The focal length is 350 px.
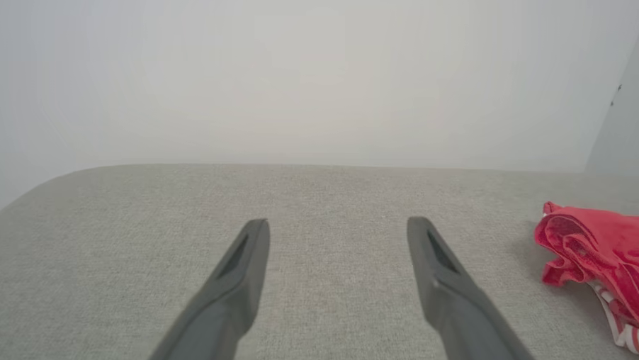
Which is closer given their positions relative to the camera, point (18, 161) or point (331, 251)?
point (331, 251)

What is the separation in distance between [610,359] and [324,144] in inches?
20.58

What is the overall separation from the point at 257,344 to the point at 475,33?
60.6cm

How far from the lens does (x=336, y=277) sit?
292 millimetres

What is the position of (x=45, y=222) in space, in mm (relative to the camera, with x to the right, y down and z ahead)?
(-291, 45, 383)

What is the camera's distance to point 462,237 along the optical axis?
0.331m

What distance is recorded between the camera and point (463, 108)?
656mm

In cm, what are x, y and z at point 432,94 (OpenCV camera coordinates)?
(21.5, -16.2, 64.0)

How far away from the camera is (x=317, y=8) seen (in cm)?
56.0

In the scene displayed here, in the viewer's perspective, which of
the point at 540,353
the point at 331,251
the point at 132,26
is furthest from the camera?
the point at 132,26

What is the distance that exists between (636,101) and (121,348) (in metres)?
0.962

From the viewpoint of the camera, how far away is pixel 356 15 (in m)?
0.568

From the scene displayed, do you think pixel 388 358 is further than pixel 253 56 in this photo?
No

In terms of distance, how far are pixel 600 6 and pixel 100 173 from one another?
88.2cm

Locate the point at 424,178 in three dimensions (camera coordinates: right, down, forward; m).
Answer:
(0.140, -0.001, 0.450)

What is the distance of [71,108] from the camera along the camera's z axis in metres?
0.614

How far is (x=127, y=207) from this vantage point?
405 millimetres

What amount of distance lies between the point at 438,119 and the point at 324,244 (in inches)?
17.46

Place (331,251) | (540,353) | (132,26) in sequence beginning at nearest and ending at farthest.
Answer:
(540,353) → (331,251) → (132,26)

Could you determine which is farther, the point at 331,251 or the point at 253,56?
the point at 253,56

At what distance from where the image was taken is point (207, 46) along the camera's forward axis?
581 millimetres

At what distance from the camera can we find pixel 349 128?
0.659m

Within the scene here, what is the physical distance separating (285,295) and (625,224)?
0.966ft
